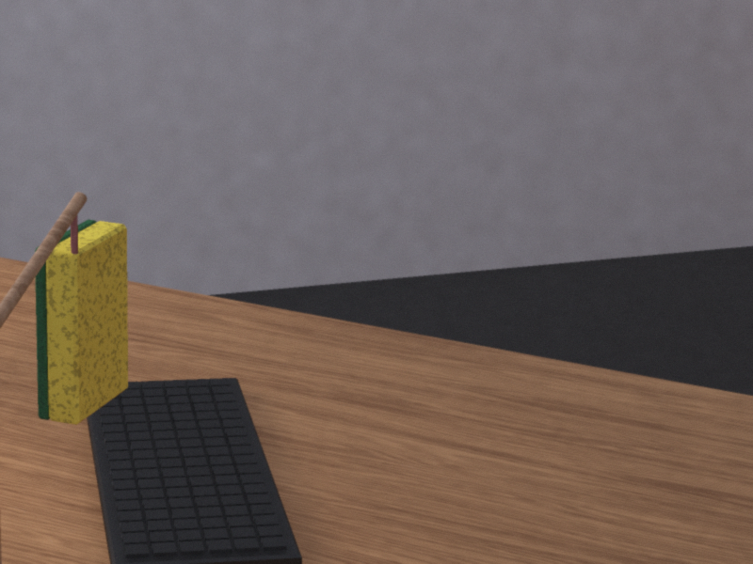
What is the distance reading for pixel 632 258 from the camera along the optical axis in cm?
528.3

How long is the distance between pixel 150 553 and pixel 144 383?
32.9cm

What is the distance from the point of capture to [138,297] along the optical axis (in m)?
2.06

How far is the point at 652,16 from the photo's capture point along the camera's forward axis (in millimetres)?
5124

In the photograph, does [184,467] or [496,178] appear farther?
[496,178]

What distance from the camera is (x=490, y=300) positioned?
493.8cm

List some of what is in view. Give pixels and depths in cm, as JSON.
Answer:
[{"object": "keyboard", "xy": [186, 477], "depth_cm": 160.7}]

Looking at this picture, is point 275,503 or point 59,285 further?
point 275,503

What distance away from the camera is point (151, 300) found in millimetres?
2053

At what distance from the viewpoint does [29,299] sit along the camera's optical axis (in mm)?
2045

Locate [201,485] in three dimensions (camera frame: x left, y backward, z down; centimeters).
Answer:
(12.9, -158.7, 15.1)

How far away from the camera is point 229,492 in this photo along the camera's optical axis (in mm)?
1576

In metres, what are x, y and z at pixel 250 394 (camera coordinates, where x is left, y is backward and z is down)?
(0.106, -1.818, 0.095)

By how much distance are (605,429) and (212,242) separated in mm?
3174

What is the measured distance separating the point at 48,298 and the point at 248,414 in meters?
0.61

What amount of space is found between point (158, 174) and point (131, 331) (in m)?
2.85

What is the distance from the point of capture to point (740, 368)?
4544mm

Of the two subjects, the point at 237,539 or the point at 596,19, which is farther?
the point at 596,19
